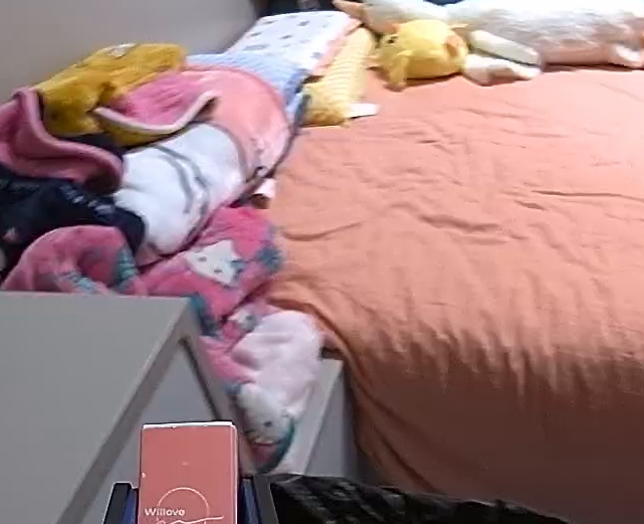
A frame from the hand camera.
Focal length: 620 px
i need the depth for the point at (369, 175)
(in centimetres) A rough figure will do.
I'd say 106 centimetres.
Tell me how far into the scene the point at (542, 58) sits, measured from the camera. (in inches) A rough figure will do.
I'd estimate 52 inches.
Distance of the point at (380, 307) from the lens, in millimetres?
798 millimetres from the camera.
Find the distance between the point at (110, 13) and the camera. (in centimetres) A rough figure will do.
The depth is 108 centimetres.
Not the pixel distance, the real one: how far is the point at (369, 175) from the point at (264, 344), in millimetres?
It's about 432 millimetres.
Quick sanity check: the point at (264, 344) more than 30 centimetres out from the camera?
Yes
